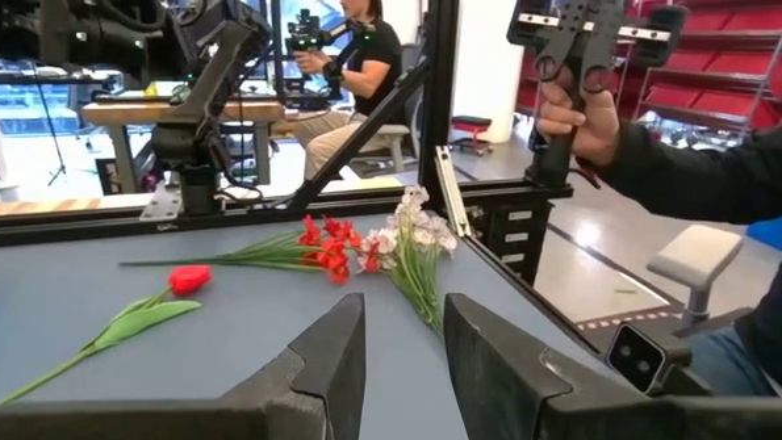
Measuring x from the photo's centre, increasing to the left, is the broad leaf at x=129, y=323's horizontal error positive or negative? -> positive
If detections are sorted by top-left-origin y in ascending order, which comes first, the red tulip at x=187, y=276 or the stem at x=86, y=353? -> the red tulip
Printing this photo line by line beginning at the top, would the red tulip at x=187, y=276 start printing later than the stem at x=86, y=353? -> no
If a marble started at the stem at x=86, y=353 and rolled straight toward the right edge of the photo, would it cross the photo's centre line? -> yes
